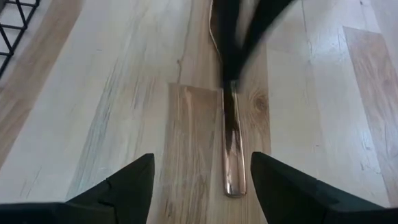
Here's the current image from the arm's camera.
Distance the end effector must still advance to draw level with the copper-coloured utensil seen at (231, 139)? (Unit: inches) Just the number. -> 2.2
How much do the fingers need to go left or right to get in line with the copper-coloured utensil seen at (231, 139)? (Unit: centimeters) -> right 2.4
